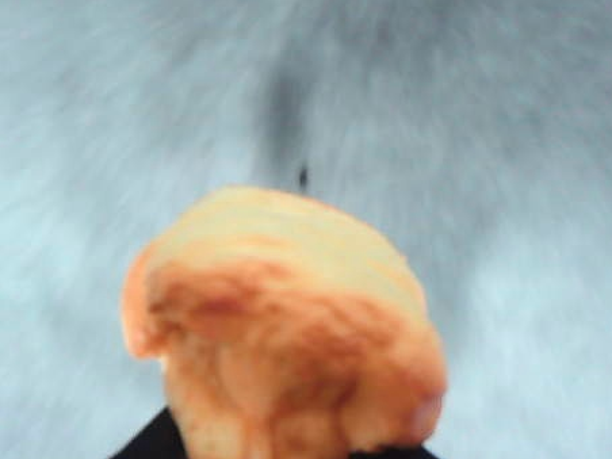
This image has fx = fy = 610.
### How long would a straight line from the surface at 402,106 to the surface at 412,252 be?
a. 3.8 centimeters
b. 1.8 centimeters
c. 8.0 centimeters
d. 0.8 centimeters
a.

### How long would a straight line from the surface at 64,458 to the surface at 244,272 be?
a. 15.4 centimeters
b. 25.5 centimeters
a.

### How long would a straight line from the surface at 561,260 to the surface at 145,274 be?
a. 11.0 centimeters
b. 7.5 centimeters
a.

### What distance separates the surface at 27,295 from the camera?
a. 17.4 centimeters
b. 34.5 centimeters
a.

### Would you say the surface at 402,106 is behind the surface at 145,274, depth-wise, from the camera's view?
a. Yes
b. No
a.

### Tell me how far into the scene the surface at 64,458 sits, measured from the camera.
a. 37.7 centimeters
b. 19.8 centimeters
c. 71.9 centimeters
b.

### Which is nearest the camera out of the surface at 412,252 and the surface at 244,272?
a. the surface at 244,272
b. the surface at 412,252
a.

